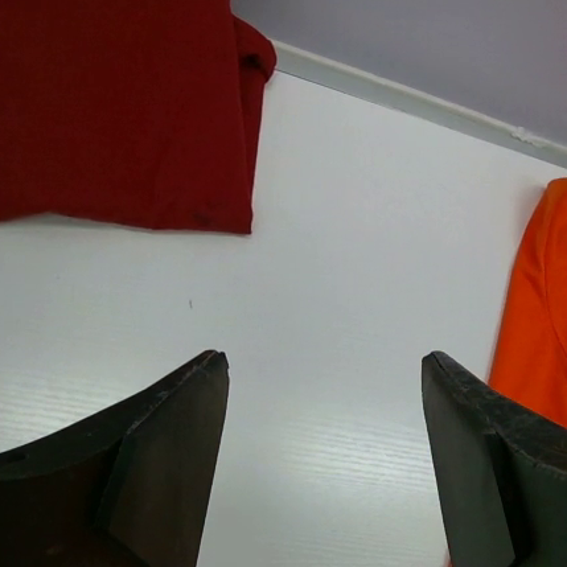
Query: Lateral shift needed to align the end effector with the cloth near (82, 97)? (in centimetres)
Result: 18.7 centimetres left
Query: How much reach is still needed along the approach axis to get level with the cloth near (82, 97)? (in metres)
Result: 0.273 metres
